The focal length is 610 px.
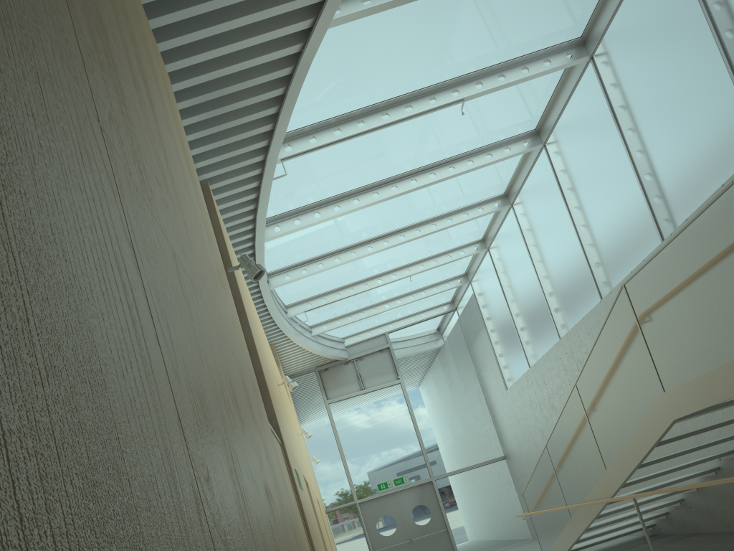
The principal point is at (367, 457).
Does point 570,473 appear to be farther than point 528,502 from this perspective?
No

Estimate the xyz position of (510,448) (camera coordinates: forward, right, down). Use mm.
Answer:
(14673, 3463, -221)

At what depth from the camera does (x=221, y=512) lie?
1.13 meters

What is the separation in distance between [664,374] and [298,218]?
5.74 metres

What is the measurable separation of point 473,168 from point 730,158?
3961 mm

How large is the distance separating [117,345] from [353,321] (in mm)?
13428

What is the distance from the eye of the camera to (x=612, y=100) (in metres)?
7.21

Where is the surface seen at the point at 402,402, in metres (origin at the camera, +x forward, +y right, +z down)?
(15.41, 0.90, -1.39)

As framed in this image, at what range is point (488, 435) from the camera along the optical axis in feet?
50.4

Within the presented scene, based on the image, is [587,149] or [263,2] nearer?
[263,2]

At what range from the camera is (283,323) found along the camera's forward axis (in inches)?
447

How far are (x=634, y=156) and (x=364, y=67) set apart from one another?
3.28 m

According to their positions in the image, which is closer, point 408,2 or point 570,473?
point 408,2

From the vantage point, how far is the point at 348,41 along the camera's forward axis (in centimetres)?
596

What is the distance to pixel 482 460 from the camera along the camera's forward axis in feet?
50.1

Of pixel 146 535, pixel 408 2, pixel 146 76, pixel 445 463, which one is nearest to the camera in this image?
pixel 146 535

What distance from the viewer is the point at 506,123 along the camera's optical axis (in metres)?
8.52

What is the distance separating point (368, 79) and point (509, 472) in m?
10.4

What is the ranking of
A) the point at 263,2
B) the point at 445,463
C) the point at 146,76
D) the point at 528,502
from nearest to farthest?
1. the point at 146,76
2. the point at 263,2
3. the point at 528,502
4. the point at 445,463

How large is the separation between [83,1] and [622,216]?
7.74 metres

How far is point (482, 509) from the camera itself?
1510 cm

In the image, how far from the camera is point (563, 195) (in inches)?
351

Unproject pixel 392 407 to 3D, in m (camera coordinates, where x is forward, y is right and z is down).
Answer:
(15.38, 0.64, -1.26)
